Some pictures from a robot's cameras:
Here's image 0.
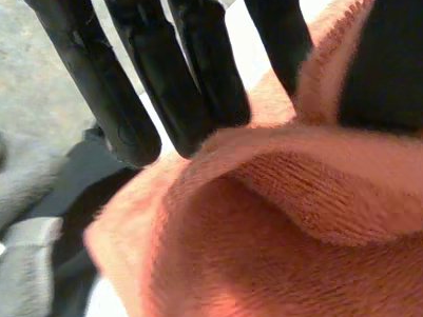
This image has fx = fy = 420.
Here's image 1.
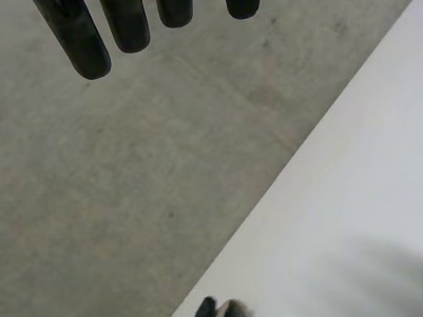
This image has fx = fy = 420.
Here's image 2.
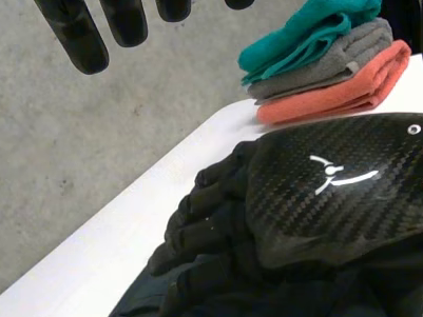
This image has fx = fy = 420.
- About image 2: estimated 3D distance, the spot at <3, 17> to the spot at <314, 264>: 0.677 m
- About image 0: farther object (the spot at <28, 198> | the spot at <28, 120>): the spot at <28, 120>
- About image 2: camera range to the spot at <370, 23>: 0.589 m
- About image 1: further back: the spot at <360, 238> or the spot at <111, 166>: the spot at <111, 166>
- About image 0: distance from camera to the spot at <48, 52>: 0.594 m
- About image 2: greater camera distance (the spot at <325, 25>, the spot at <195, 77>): the spot at <195, 77>
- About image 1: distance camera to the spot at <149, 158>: 0.643 m
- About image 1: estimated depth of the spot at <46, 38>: 0.611 m
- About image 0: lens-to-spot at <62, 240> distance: 0.271 m
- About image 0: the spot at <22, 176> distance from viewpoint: 0.317 m
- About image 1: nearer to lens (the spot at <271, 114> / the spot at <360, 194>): the spot at <360, 194>
